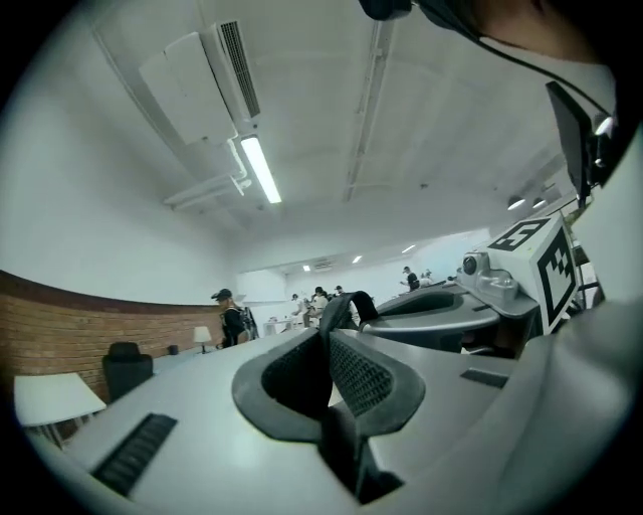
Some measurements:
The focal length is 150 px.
pixel (381, 144) depth from viewpoint ... 7.8 ft
pixel (210, 292) depth from viewpoint ... 7.7 ft
pixel (228, 253) depth from viewpoint ... 10.1 ft
pixel (398, 212) depth from viewpoint ... 12.4 ft
pixel (300, 157) depth from viewpoint ... 7.7 ft
pixel (350, 233) depth from viewpoint ... 12.0 ft
3D dist pixel (341, 118) to pixel (350, 233) ... 8.0 ft
depth reading for pixel (341, 118) ... 5.7 ft
